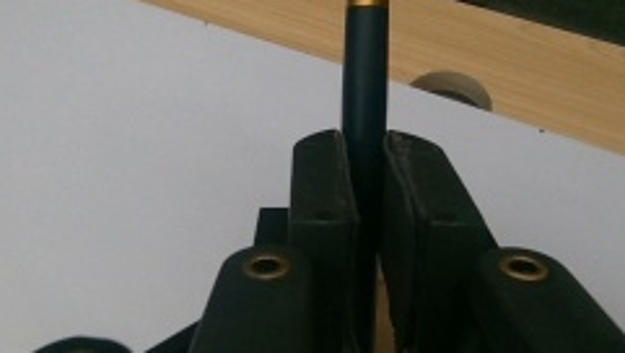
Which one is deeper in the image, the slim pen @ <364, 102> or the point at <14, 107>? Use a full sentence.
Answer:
Between the point at <14, 107> and the slim pen @ <364, 102>, the one lying at greater depth is the point at <14, 107>.
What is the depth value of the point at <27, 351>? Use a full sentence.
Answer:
The distance from the camera to the point at <27, 351> is 0.238m.
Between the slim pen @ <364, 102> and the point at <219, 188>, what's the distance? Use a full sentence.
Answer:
Measured in 3D, the distance from the slim pen @ <364, 102> to the point at <219, 188> is 0.200m.
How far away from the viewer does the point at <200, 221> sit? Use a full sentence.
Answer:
The point at <200, 221> has a depth from the camera of 0.268m.
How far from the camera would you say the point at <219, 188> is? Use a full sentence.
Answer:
The scene depth at the point at <219, 188> is 0.277m.
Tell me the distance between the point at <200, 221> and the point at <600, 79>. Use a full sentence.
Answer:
As the crow flies, the point at <200, 221> to the point at <600, 79> is 0.246m.
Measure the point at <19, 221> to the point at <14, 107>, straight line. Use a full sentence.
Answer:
The real-world distance between the point at <19, 221> and the point at <14, 107> is approximately 0.077m.
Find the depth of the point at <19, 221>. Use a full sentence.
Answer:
Seen from the camera, the point at <19, 221> lies at a depth of 0.273m.
